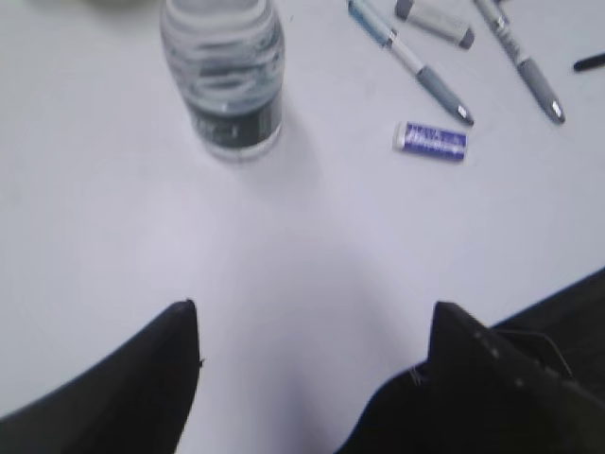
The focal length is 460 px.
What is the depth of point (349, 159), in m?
0.318
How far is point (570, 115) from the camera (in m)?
0.341
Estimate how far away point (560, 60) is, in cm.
35.3
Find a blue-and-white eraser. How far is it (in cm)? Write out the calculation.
Position in the image: (430, 139)
Endpoints: (394, 133), (466, 149)
Span in pixels = √((466 - 394)² + (149 - 133)²) = 74 px
Actual span ≈ 5.0 cm
Depth = focal length × actual span / span in pixels = 460 × 5.0 / 74 = 31.1 cm
